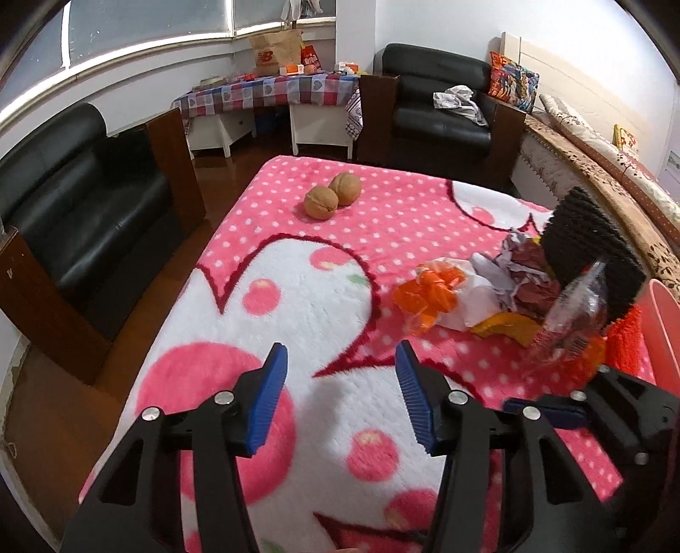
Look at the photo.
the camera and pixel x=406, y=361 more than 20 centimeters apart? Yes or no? no
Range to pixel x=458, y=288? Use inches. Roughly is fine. 6 inches
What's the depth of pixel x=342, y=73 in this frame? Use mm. 1190 millimeters
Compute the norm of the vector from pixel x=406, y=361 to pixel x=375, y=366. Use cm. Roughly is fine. 6 centimeters
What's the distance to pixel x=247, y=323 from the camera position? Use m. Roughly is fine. 0.18 meters
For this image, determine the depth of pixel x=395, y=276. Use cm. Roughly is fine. 21 centimeters
